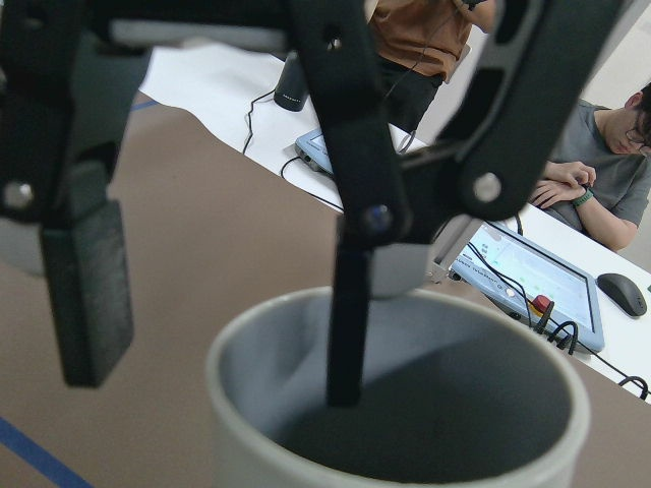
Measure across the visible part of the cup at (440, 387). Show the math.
Actual size ≈ 8.3 cm
Endpoints: (209, 387), (583, 387)
Size in the image = 583 − 209 = 374 px
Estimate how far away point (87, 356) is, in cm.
10.4
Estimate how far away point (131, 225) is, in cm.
43.2
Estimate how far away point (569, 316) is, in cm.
77.2
